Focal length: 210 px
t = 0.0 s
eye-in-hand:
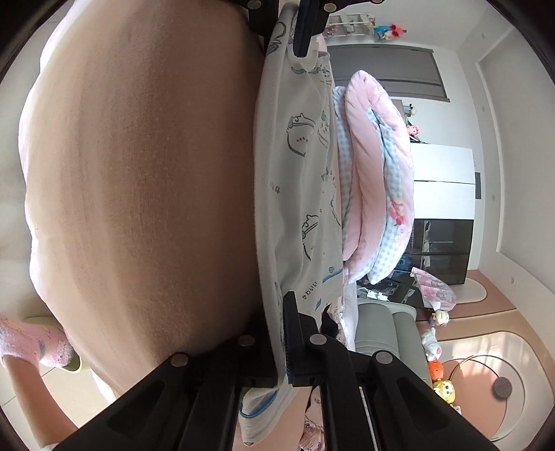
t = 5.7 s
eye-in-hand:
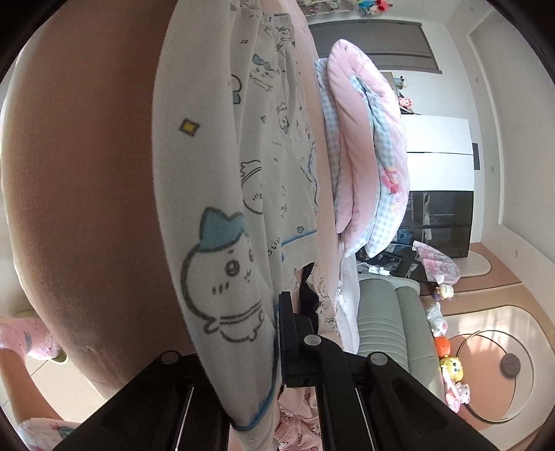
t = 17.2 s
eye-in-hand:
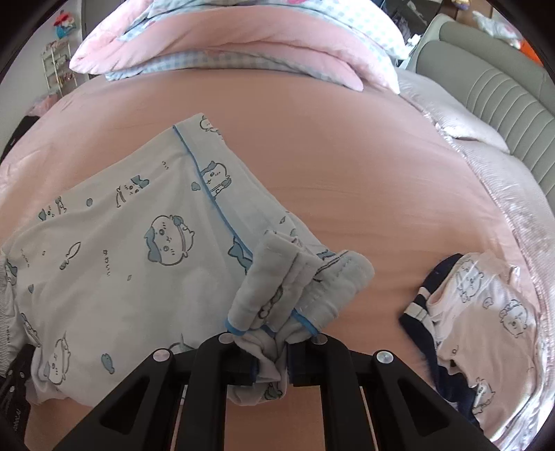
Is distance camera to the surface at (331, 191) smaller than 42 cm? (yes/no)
yes
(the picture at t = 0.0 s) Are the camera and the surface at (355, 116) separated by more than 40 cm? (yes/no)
yes
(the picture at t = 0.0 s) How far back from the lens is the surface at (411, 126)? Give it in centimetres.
170.6
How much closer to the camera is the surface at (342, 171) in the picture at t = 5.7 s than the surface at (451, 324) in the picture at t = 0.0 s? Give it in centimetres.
52.1
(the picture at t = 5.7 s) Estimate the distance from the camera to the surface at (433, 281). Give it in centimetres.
142.4
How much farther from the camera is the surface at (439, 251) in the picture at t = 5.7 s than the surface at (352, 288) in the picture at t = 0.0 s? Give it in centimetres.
63.7
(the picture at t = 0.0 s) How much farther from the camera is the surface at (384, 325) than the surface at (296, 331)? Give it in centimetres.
118.1
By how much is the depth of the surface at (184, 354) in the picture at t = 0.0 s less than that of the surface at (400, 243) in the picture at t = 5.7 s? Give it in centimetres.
198.6
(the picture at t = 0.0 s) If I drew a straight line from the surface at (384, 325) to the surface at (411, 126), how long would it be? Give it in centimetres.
199.1
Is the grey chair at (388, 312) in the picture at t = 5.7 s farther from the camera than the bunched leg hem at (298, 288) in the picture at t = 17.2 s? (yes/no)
yes
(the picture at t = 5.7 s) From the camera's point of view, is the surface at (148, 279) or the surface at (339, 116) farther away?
surface at (339, 116)
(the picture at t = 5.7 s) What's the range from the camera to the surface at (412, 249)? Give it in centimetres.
198.7
